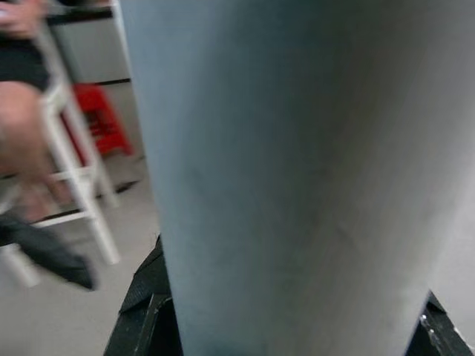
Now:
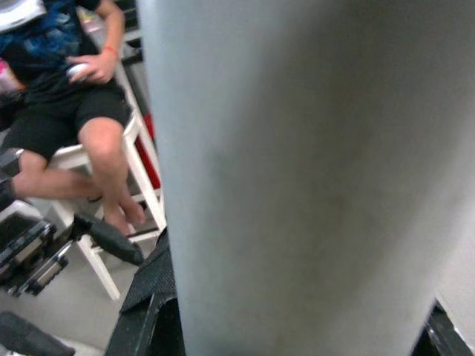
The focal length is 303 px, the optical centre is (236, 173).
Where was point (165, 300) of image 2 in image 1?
on the gripper
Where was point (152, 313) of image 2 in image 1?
on the gripper
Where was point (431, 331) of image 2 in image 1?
on the gripper
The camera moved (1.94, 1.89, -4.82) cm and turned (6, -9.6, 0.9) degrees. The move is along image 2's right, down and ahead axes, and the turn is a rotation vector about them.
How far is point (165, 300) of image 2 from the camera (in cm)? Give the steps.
In image 1: it moves with the camera, so can't triangulate
Estimated depth ≈ 6.2 cm
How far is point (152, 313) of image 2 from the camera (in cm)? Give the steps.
In image 1: it moves with the camera, so can't triangulate
Estimated depth ≈ 6.0 cm
